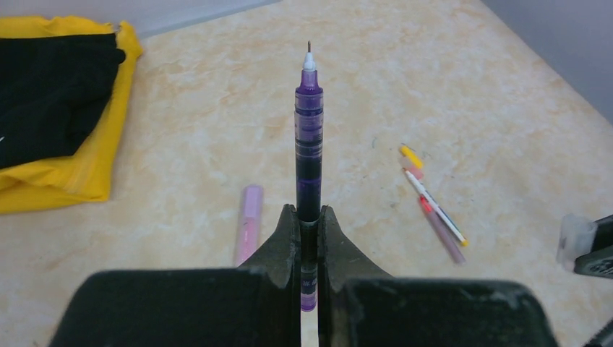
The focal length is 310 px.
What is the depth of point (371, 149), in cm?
47.3
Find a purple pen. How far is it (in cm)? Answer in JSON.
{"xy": [309, 92], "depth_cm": 9.8}
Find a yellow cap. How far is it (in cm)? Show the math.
Position in the image: (405, 151)
Edges: (401, 146), (422, 167)
Span in the image = sqrt((422 - 401)**2 + (167 - 146)**2) = 30 px
Physical span ~ 4.3 cm
Distance from the camera = focal length * physical span / span in the image = 310 * 4.3 / 30 = 44.4 cm
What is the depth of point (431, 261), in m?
0.410
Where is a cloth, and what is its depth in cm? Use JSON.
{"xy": [58, 70], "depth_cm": 39.8}
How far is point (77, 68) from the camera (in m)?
0.398
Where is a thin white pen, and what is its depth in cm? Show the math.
Position in the image: (420, 188)
Edges: (403, 168), (466, 244)
Span in the image = sqrt((466 - 403)**2 + (244 - 168)**2) = 99 px
Physical span ~ 13.3 cm
Distance from the camera = focal length * physical span / span in the image = 310 * 13.3 / 99 = 41.6 cm
